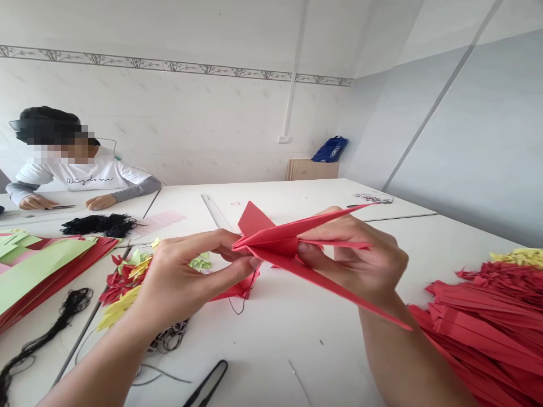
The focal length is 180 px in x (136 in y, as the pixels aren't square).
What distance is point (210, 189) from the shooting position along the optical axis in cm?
96.5

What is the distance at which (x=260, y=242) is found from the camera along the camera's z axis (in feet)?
0.430

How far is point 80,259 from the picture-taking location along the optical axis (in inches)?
16.24

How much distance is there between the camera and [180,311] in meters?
0.128

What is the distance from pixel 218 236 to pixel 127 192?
915 millimetres

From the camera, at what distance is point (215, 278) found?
0.453 feet

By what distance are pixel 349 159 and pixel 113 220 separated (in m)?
2.249

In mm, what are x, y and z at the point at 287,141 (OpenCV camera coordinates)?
(173, -942, 2100)

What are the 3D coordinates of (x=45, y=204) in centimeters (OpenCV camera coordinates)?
(-94.1, 0.8, 62.4)

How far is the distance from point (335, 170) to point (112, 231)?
2.323 m

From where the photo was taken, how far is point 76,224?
0.508 metres

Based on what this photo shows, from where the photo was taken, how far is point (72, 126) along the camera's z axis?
625 mm

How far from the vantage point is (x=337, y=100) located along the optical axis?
6.281 ft

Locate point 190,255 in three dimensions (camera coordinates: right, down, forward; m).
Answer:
(-0.063, 0.053, 0.130)

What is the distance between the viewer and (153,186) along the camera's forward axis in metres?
0.913
